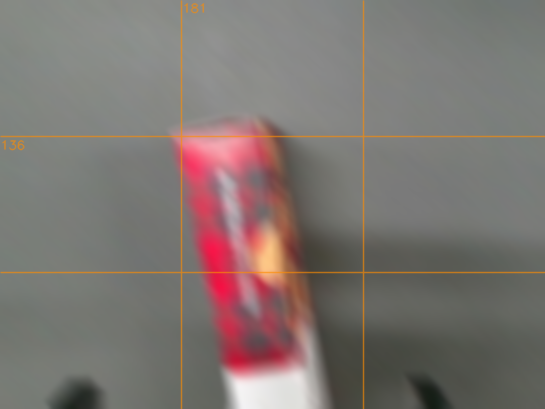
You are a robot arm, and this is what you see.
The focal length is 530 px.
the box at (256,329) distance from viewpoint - 0.266 m
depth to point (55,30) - 0.349 m
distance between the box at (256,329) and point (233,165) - 0.084 m
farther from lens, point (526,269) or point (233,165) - Point (526,269)
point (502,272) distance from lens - 0.354 m
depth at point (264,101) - 0.347 m
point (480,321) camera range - 0.359 m
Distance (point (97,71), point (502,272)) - 0.303 m
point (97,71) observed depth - 0.351 m
